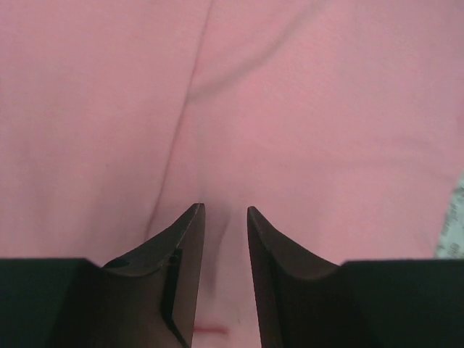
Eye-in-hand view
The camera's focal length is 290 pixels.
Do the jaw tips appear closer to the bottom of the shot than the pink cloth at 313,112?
Yes.
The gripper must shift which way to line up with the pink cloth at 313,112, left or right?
Right.
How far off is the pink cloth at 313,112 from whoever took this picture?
177 millimeters.
